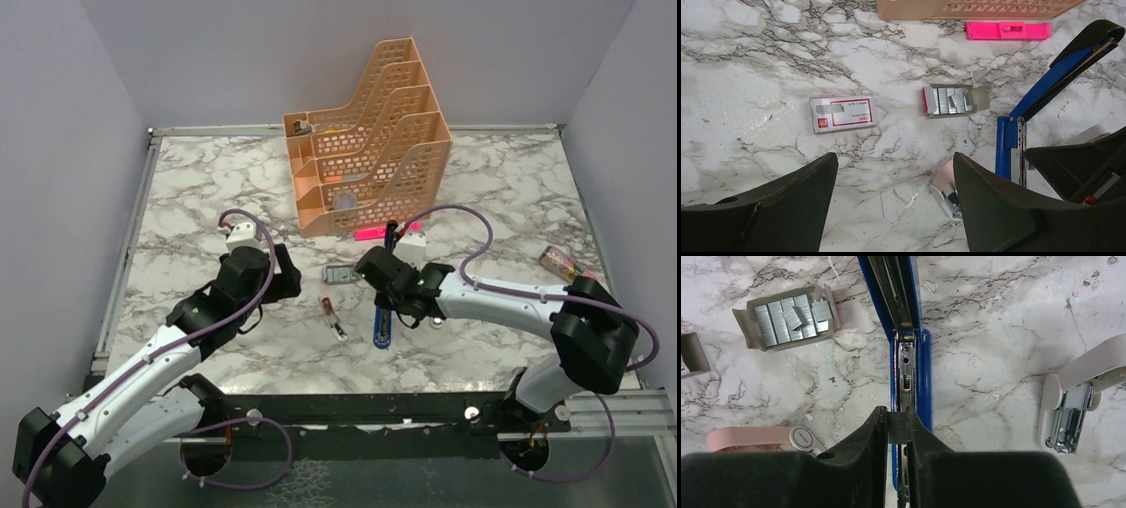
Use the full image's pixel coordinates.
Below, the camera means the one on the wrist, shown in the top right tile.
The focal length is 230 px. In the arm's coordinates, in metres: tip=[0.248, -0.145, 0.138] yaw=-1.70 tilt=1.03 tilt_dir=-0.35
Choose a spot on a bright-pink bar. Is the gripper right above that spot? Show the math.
Bright-pink bar: at (1007, 30)
Going straight down, the gripper lands at: (862, 156)
Error right in the image ≈ 0.208 m
Error up in the image ≈ 0.186 m
Image right, in the arm's axes = (cos(yaw), sin(yaw)) = (cos(-1.70), sin(-1.70)) = (-0.129, -0.992)
Image up, in the arm's axes = (-sin(yaw), cos(yaw)) = (0.992, -0.129)
Move = error right × image right + error up × image up = 0.208 × (-0.129, -0.992) + 0.186 × (0.992, -0.129) = (0.158, -0.230) m
Goal = tip + move = (0.248, -0.145) + (0.158, -0.230) = (0.406, -0.375) m
Distance to move = √(0.158² + (-0.230)²) = 0.279 m
Lined up (within 0.02 m)? 0.279 ≥ 0.02, so no
